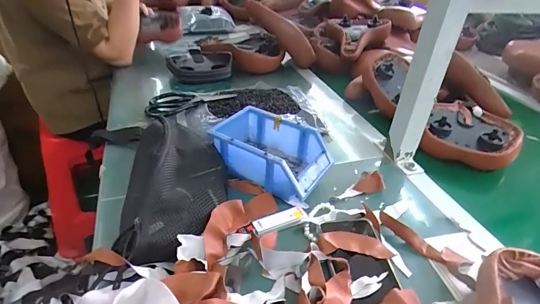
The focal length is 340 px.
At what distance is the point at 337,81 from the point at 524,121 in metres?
0.564

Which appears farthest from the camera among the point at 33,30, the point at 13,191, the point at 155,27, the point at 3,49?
the point at 13,191

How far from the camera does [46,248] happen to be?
4.247 feet

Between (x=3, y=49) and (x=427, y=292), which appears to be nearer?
(x=427, y=292)

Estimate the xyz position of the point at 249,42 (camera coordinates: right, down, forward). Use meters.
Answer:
(-0.072, -0.374, 1.164)

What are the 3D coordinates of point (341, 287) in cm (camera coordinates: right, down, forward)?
(8.2, 15.5, 39.0)

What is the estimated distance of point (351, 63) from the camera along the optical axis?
1.041 meters

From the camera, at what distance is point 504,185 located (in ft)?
3.423

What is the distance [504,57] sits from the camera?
1.139 m

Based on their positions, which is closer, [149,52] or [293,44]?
[293,44]

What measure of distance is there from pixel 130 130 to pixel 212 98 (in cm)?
19.7

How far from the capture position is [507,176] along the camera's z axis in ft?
3.412

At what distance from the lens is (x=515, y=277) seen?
36.8 cm

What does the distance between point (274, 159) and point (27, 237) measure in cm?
127.6

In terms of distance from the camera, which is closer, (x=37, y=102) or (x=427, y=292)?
(x=427, y=292)

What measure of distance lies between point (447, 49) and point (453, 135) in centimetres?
22.1

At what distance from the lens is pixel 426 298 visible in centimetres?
40.7

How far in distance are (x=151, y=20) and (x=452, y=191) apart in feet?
3.356

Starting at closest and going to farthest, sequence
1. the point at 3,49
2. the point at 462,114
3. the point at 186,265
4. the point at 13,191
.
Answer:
the point at 186,265 → the point at 462,114 → the point at 3,49 → the point at 13,191

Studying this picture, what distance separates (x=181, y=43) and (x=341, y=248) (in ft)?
3.316

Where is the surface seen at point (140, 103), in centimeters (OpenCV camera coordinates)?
(-36.5, -13.6, 95.9)

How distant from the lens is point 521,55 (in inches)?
44.09

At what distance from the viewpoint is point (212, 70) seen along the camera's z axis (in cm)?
94.9
